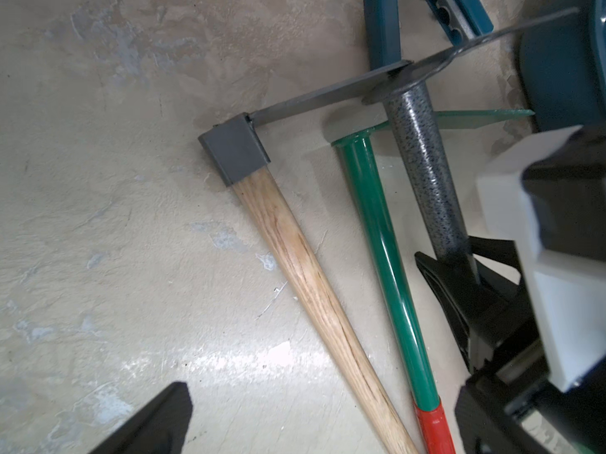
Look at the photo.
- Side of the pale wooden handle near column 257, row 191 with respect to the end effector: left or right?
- Left.
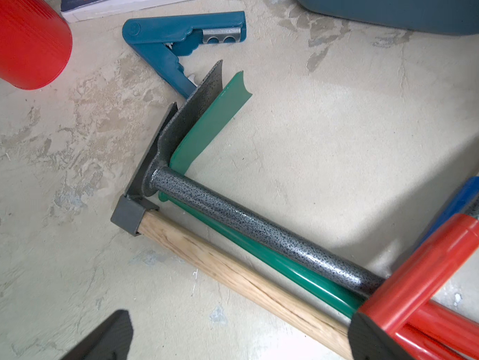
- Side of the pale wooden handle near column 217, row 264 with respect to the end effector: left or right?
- Left.
